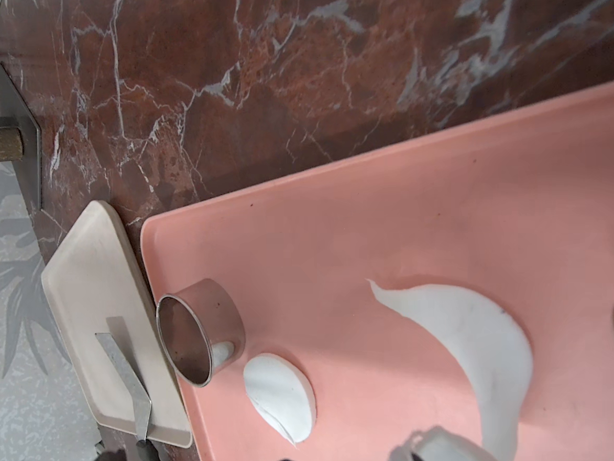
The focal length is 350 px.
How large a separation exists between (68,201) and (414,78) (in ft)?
1.468

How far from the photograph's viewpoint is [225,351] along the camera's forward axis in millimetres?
247

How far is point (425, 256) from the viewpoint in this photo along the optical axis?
0.555ft

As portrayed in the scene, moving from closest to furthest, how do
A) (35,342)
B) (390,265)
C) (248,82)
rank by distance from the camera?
(390,265), (248,82), (35,342)

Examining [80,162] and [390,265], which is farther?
[80,162]

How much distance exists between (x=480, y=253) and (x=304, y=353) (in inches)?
4.78

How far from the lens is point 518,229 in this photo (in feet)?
0.482

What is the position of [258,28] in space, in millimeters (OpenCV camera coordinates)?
(-28, -101, 200)

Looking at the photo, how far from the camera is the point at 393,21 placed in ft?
0.527

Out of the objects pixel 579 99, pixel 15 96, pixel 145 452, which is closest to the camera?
pixel 579 99

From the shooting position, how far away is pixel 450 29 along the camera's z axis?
150 millimetres

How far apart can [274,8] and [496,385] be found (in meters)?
0.197

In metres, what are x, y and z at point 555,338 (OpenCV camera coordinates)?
(0.093, 0.039, 0.147)

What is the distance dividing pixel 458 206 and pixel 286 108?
0.100 metres

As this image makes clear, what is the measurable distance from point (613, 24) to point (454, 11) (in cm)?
4.7

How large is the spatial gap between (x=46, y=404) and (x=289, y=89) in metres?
0.761

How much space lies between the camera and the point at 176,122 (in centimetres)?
26.0

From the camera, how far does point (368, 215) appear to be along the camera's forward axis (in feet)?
0.596

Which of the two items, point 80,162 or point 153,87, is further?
point 80,162

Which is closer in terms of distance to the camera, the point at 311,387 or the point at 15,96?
the point at 311,387

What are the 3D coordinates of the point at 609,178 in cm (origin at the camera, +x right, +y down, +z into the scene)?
(9.5, -1.5, 13.1)

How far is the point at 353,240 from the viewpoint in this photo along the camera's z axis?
0.620 feet

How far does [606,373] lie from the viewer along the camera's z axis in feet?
0.461
